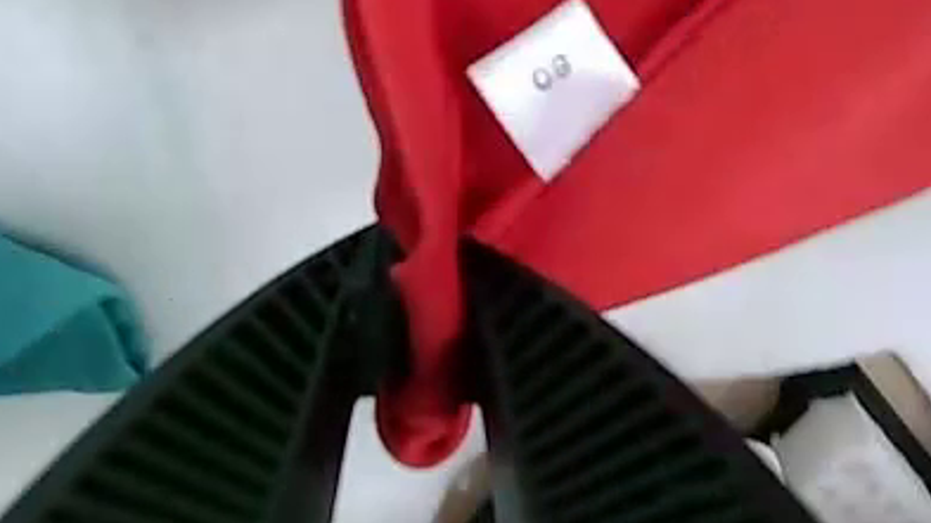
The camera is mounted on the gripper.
is the small white tag seen at (x=557, y=81) thinner than 1.3in across -> Yes.
